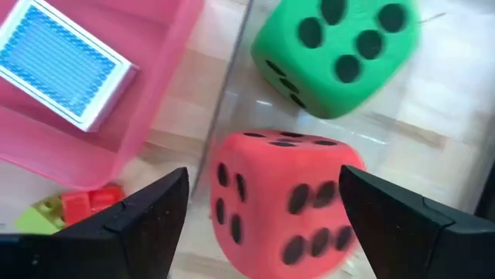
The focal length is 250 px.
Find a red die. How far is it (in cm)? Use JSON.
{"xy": [282, 197], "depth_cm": 13.4}
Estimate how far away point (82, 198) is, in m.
0.191
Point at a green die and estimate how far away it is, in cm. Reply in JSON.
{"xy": [336, 50], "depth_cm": 14.7}
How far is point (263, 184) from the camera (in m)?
0.133
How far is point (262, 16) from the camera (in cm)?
22.1
